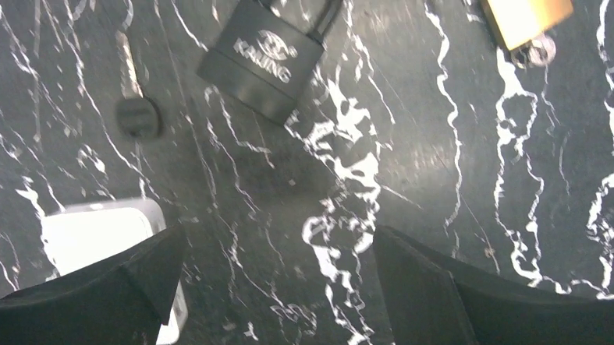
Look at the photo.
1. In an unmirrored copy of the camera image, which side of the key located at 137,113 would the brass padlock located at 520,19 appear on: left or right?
right
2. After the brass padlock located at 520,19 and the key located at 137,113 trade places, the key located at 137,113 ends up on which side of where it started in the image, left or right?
right
